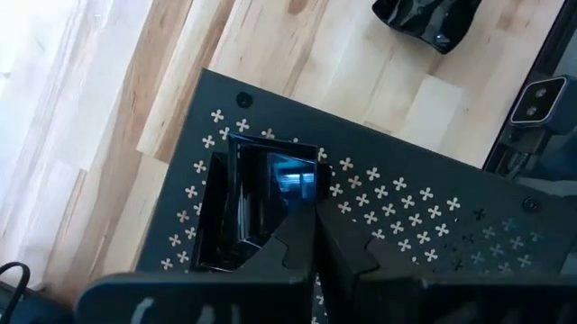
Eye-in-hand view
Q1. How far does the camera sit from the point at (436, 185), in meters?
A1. around 0.164 m

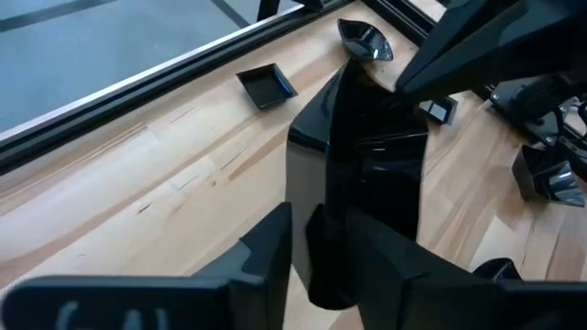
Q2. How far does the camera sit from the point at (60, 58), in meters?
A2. around 1.365 m

